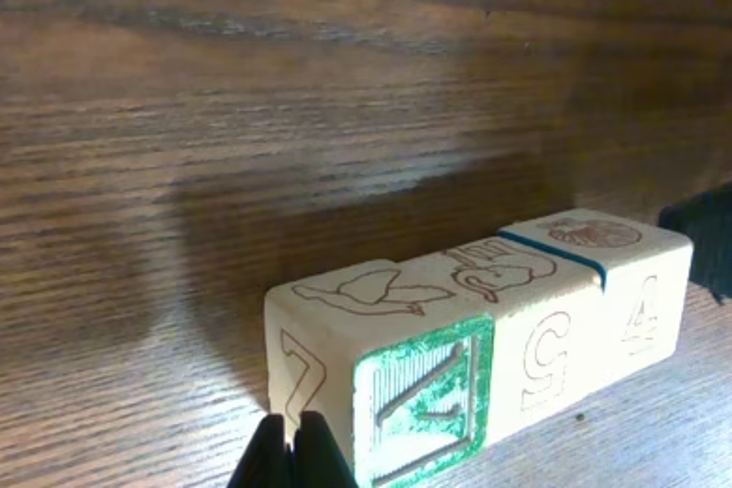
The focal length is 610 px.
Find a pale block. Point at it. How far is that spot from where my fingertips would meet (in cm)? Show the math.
Where the fingertips would meet: at (293, 445), depth ≈ 9.5 cm
Pale block: at (640, 254), depth ≈ 12.7 cm
Ahead = object depth - fingertip depth = 12.7 - 9.5 = 3.2 cm
Right of the fingertips ≈ 7.2 cm
Down from the fingertips ≈ -2.9 cm
Distance = sqrt(ahead^2 + right^2 + down^2) = sqrt(3.2^2 + 7.2^2 + (-2.9)^2) = 8.4 cm
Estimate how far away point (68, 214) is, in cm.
9.7
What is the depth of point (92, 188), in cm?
9.8
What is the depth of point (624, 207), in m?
0.17
